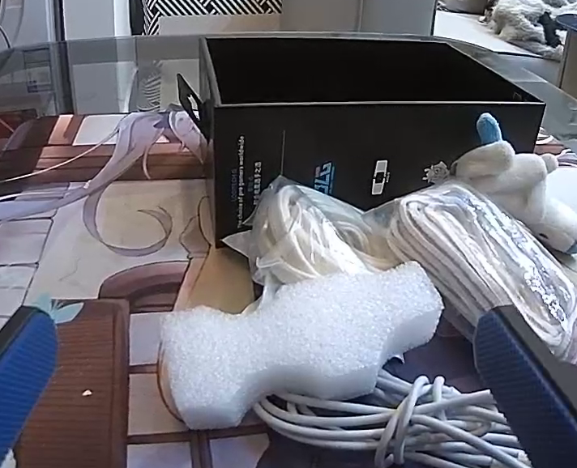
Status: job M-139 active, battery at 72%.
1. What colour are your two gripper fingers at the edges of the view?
My gripper fingers are blue.
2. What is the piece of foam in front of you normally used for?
Cushioning items in packaging
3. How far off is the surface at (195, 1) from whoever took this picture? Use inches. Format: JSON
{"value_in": 60.2}
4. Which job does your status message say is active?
The active job is M-139.
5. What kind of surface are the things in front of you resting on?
A table with an illustrated mat
